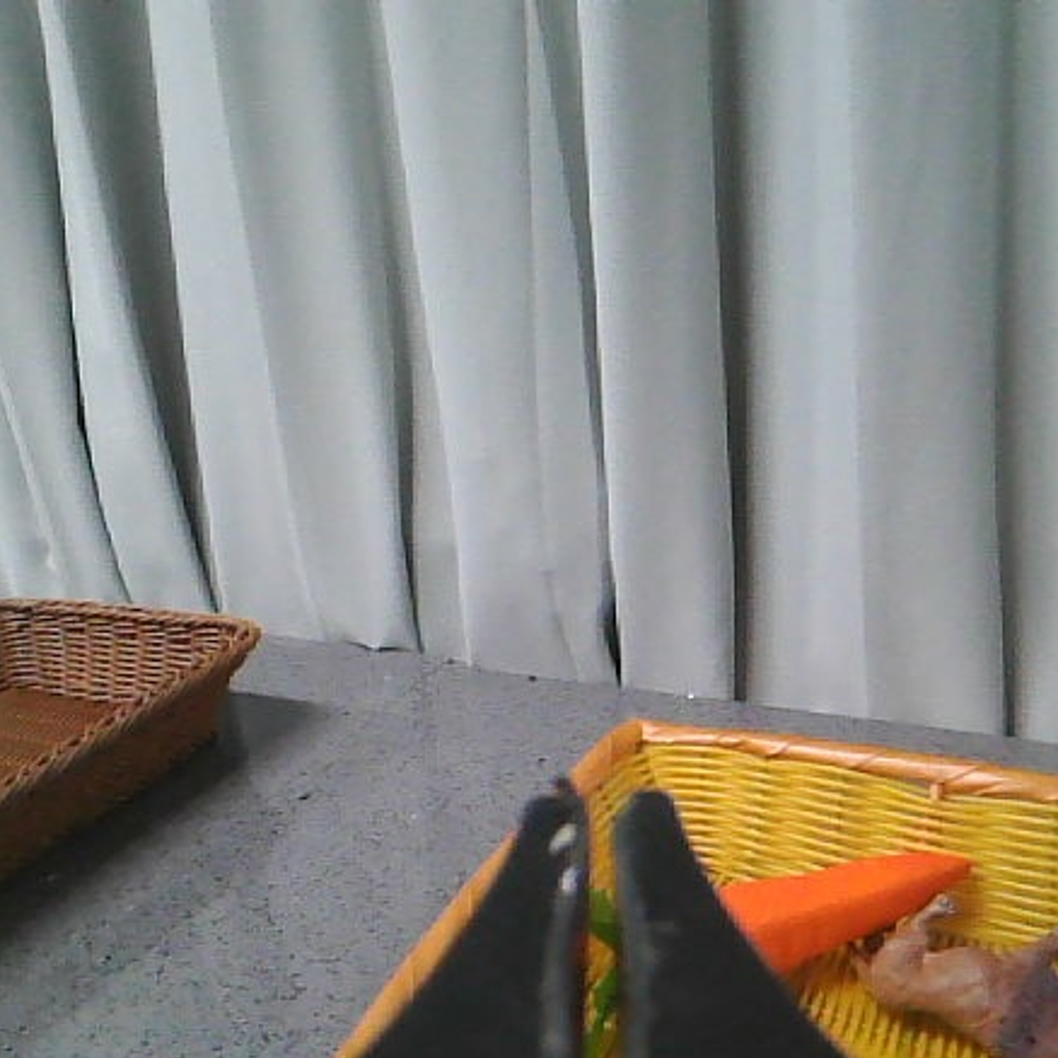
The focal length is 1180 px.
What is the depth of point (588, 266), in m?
0.70
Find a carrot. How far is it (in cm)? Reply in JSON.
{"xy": [805, 916], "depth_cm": 47.0}
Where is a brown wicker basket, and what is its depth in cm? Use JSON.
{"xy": [76, 699], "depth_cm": 77.2}
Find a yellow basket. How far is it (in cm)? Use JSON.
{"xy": [766, 803], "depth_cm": 55.0}
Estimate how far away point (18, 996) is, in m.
0.52
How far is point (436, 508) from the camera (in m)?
0.82
